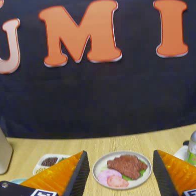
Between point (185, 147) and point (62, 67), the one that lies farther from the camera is point (62, 67).
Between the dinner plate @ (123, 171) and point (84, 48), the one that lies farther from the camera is point (84, 48).
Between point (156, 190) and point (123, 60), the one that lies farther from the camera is point (123, 60).
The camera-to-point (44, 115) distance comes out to 34.1 inches.
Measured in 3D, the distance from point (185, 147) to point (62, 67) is 25.7 inches.
